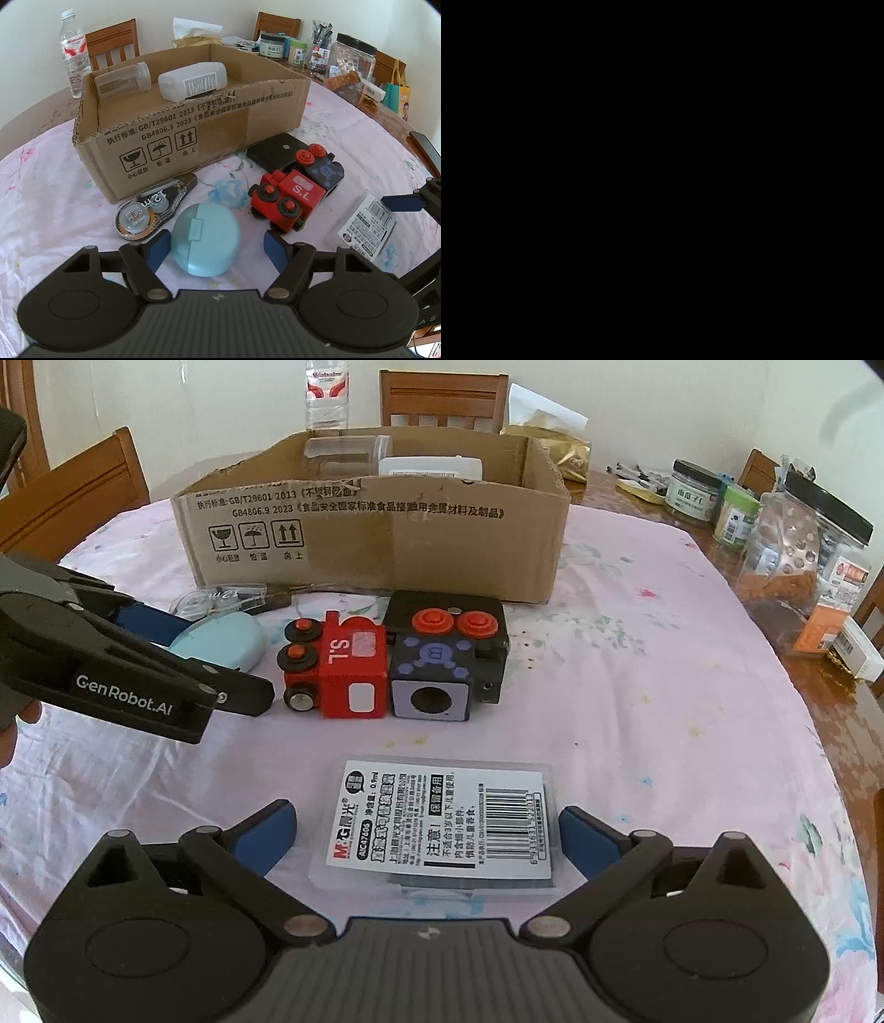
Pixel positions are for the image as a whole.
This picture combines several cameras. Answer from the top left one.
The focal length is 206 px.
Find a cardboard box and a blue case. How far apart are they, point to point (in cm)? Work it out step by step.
Cardboard box: at (193, 132), depth: about 17.2 cm
Blue case: at (205, 244), depth: about 13.2 cm
Offset across the image: about 8.5 cm
Depth offset = 17.2 - 13.2 = 4.0 cm
Straight-line distance = sqrt(offset across the image^2 + depth offset^2) = sqrt(8.5^2 + 4.0^2) = 9.4 cm
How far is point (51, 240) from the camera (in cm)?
14.6
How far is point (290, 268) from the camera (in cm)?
7.4
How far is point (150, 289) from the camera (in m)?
0.061
